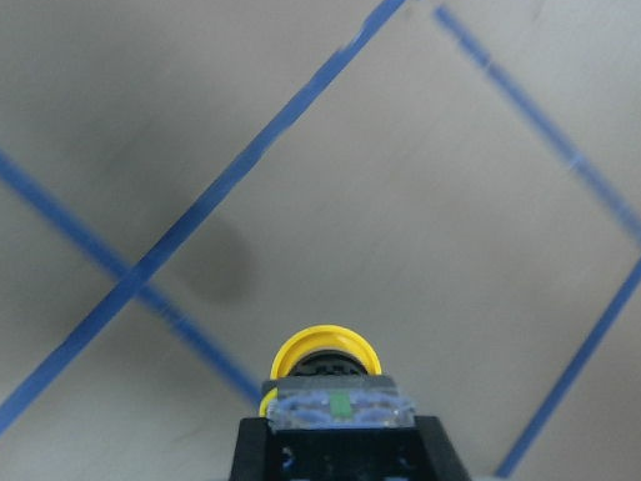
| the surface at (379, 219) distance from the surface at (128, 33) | 174 millimetres |
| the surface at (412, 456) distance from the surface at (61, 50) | 270 millimetres |
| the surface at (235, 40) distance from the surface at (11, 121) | 127 millimetres |
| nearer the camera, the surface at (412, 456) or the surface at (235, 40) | the surface at (412, 456) |
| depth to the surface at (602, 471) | 377 millimetres |
